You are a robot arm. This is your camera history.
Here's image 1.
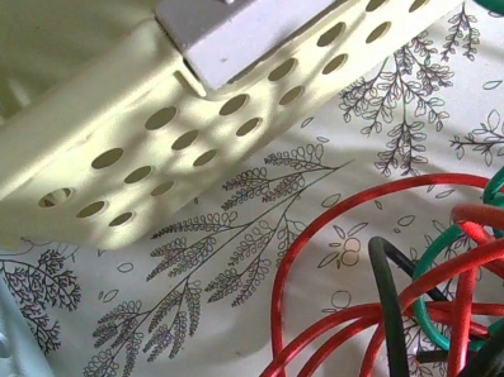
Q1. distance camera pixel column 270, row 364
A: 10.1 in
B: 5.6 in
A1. B: 5.6 in

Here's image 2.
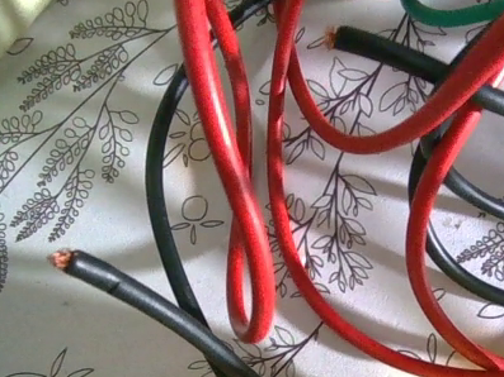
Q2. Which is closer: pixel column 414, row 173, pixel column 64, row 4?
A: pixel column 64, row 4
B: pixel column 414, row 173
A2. B: pixel column 414, row 173

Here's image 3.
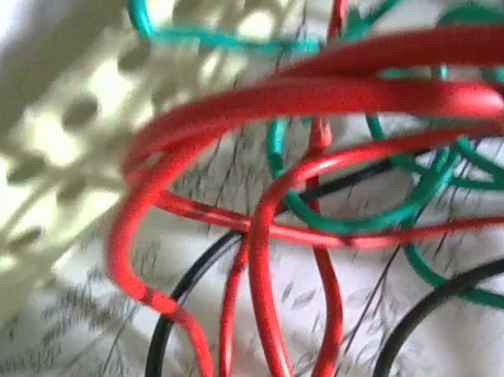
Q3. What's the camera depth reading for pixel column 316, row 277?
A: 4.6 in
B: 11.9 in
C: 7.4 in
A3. A: 4.6 in

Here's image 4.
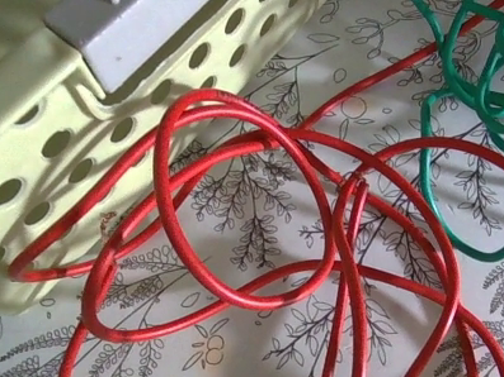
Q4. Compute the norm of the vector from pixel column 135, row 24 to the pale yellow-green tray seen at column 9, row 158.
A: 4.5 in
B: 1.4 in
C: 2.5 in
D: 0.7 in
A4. B: 1.4 in

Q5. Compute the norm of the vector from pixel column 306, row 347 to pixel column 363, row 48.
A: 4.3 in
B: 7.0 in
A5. A: 4.3 in

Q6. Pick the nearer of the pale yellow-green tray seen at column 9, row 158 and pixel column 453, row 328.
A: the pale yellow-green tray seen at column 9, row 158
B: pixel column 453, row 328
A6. A: the pale yellow-green tray seen at column 9, row 158

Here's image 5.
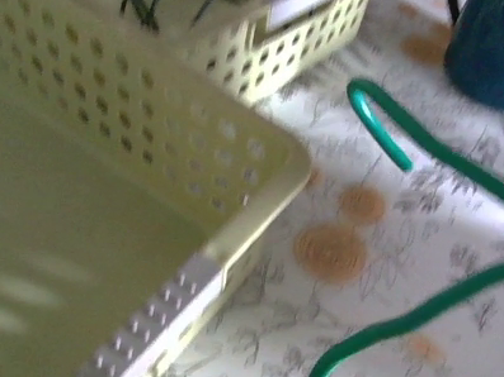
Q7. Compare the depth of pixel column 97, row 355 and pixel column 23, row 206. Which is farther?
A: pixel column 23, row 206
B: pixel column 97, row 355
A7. A: pixel column 23, row 206

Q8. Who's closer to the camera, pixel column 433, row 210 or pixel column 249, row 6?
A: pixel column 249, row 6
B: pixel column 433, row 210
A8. A: pixel column 249, row 6

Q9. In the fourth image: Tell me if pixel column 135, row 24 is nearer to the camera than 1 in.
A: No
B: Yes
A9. A: No

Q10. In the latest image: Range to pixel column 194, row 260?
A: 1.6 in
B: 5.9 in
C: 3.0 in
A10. B: 5.9 in

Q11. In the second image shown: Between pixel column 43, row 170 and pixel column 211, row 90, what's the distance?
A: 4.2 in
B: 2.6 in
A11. B: 2.6 in

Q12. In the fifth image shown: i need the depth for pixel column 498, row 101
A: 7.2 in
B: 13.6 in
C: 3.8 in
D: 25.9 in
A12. B: 13.6 in

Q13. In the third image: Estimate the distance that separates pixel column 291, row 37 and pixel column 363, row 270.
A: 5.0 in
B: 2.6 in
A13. B: 2.6 in

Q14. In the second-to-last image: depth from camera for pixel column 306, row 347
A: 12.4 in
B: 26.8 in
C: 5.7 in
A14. C: 5.7 in

